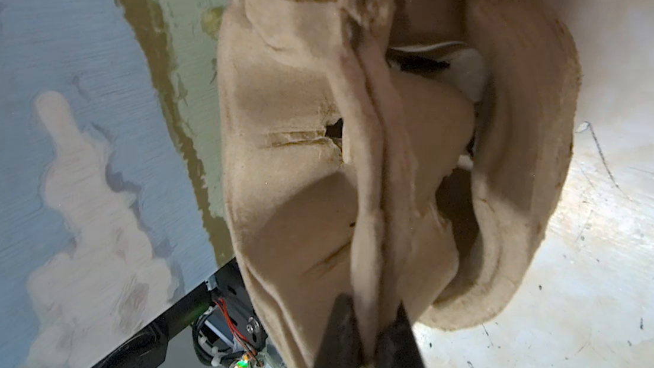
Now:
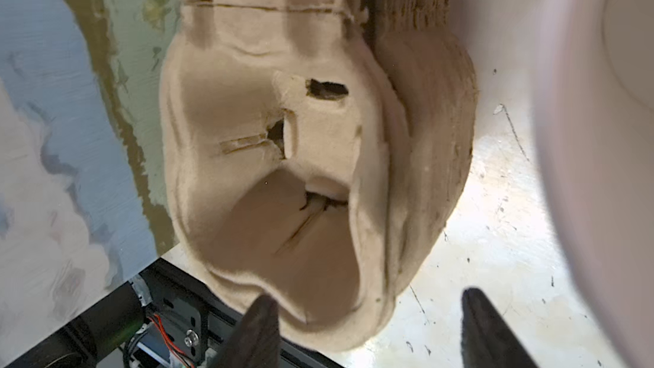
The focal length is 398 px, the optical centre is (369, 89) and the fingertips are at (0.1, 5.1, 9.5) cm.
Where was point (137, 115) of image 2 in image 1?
[197, 129]
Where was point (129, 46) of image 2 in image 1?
[188, 59]
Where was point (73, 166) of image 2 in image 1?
[136, 183]
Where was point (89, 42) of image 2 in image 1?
[150, 59]
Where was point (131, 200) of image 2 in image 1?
[191, 213]
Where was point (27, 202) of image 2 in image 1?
[93, 222]
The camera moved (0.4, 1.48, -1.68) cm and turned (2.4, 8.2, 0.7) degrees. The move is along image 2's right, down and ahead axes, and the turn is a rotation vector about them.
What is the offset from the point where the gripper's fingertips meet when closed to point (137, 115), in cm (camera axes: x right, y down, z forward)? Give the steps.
Same point in image 1: (197, 129)
Lens distortion: small
Without the rotation = (197, 129) rotated by (-2.4, -8.2, -0.7) degrees = (124, 152)
Shift in y = 152 - 115 = 37 px
Pixels from centre = 152 - 89 = 63 px
Depth = (focal length × move down - pixels from centre × move ahead) / shift = (398 × 1.48 - 63 × (-1.68)) / 37 = (589.04 - (-105.84)) / 37 = 694.88 / 37 = 18.8 cm
Right of the camera = (x - centre x) × depth / focal length = (137 - 369) × 18.8 / 398 = -11.0 cm
Down from the camera = (y - centre y) × depth / focal length = (115 - 89) × 18.8 / 398 = 1.2 cm
Offset = (right, down, depth) - fingertips = (-11.0, 1.2, 18.8) - (0.1, 5.1, 9.5) = (-11.1, -3.9, 9.3) cm
Between the fingers? no
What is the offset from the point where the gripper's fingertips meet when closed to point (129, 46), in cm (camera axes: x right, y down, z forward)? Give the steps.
Same point in image 1: (188, 59)
Lens distortion: small
Without the rotation = (188, 59) rotated by (-2.4, -8.2, -0.7) degrees = (114, 77)
Shift in y = 77 - 46 = 31 px
Pixels from centre = 77 - 89 = -12 px
Depth = (focal length × move down - pixels from centre × move ahead) / shift = (398 × 1.48 - (-12) × (-1.68)) / 31 = (589.04 - 20.16) / 31 = 568.88 / 31 = 18.4 cm
Right of the camera ≈ -11.1 cm
Down from the camera ≈ -1.8 cm
Offset = (right, down, depth) - fingertips = (-11.1, -1.8, 18.4) - (0.1, 5.1, 9.5) = (-11.2, -6.9, 8.9) cm
Between the fingers? no
